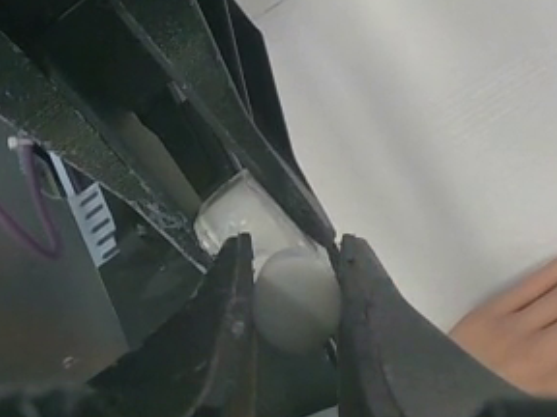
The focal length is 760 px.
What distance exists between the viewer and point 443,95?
0.467 meters

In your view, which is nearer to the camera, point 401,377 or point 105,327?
point 401,377

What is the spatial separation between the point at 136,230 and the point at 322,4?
205 millimetres

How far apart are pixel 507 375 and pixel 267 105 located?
242 mm

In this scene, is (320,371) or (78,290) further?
(78,290)

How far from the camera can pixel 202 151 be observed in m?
0.220

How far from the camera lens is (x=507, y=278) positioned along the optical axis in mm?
440

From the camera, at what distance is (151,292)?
0.532 m

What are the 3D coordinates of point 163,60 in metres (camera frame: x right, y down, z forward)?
(-0.028, -0.036, 0.182)

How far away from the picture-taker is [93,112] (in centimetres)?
19.0

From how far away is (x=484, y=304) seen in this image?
444mm

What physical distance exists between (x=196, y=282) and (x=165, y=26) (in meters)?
0.354

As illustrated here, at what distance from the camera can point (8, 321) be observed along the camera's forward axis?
583 mm

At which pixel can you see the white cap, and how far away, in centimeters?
(300, 300), 12.5 centimeters

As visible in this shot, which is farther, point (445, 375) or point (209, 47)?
point (209, 47)

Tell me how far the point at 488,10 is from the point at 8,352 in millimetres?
423

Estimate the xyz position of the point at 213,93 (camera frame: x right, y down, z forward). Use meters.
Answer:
(-0.016, -0.028, 0.185)

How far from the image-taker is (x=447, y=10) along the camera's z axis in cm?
47.2
